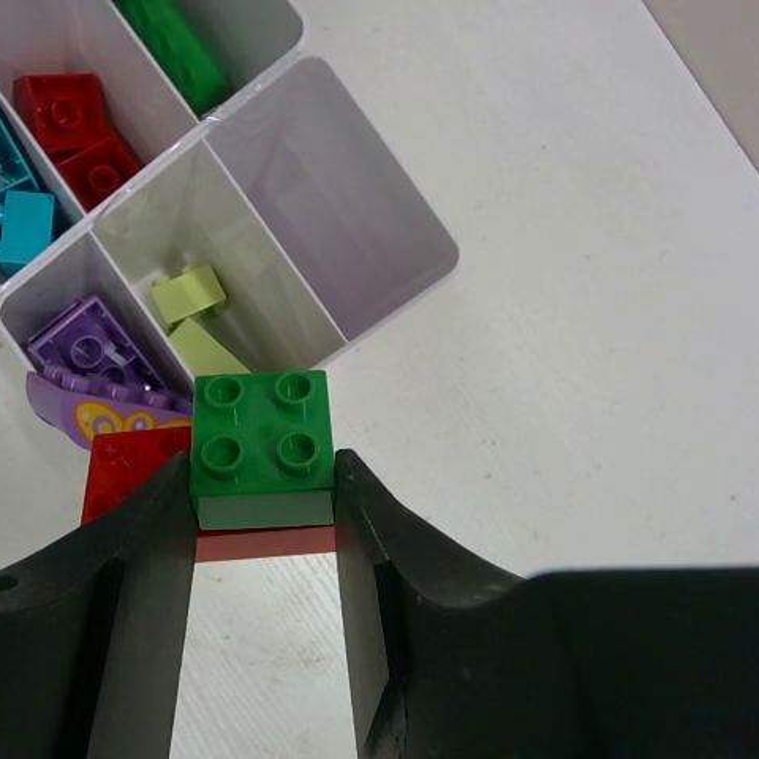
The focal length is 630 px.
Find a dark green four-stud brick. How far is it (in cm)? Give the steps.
Pixel: (263, 430)
Edges: (258, 373), (264, 527)
Size in the image = sqrt((264 - 258)**2 + (527 - 373)**2) = 154 px
Actual size ~ 3.6 cm
Depth = focal length * actual size / size in the image = 630 * 3.6 / 154 = 14.7 cm
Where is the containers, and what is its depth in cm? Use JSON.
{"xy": [336, 237], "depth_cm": 28.2}
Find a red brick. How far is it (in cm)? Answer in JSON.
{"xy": [132, 462], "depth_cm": 16.3}
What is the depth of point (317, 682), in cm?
31.2
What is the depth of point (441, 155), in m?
0.38
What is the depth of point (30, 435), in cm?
30.5
